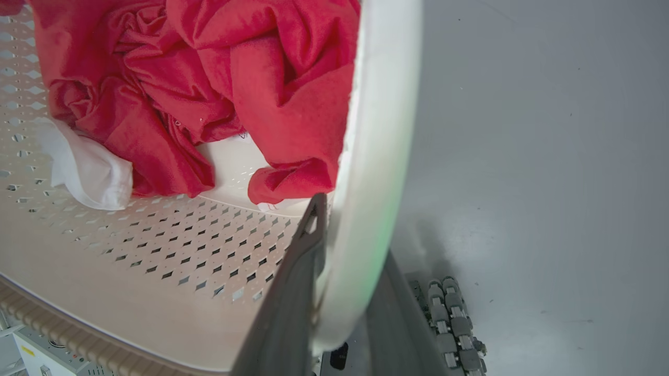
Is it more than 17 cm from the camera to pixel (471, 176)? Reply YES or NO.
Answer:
YES
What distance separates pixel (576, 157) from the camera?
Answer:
33.7 cm
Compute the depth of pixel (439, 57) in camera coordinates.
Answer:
35.4 cm
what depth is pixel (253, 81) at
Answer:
18.0 cm
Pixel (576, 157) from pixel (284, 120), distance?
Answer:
39.6 cm
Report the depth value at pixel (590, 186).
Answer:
34.1 cm
